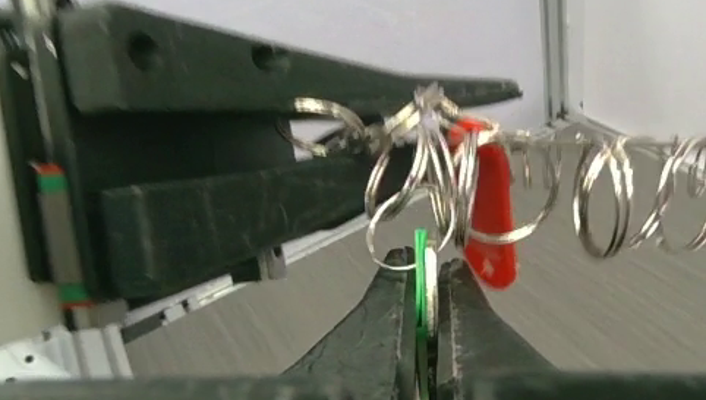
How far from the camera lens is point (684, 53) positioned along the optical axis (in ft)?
2.510

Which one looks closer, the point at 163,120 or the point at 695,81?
the point at 163,120

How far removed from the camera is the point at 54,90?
136mm

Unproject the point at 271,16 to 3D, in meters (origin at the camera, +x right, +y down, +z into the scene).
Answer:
(-0.093, -0.217, 0.769)

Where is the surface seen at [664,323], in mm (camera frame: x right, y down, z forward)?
(314, 125, 602)

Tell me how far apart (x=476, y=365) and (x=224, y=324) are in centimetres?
70.7

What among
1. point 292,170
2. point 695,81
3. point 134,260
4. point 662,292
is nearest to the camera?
point 134,260

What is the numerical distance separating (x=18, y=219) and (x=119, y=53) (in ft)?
0.130

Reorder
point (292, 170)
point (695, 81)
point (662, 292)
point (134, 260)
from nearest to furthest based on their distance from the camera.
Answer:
point (134, 260) → point (292, 170) → point (662, 292) → point (695, 81)

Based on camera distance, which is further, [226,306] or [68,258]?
[226,306]

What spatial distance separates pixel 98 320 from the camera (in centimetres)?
14.6

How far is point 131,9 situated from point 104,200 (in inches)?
1.56

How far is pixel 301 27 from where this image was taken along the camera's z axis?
791 millimetres

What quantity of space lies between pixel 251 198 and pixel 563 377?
0.128 m

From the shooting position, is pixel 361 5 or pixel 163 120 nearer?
pixel 163 120

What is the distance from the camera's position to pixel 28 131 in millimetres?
142

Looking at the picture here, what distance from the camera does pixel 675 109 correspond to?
0.816 metres

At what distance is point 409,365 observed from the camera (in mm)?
84

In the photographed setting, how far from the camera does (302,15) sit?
2.572 ft

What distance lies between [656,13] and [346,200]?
2.523 feet

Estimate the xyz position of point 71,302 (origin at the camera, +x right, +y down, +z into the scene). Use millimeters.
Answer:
(-59, 22, 145)

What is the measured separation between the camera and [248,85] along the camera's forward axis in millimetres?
156

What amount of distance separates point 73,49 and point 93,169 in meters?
0.025
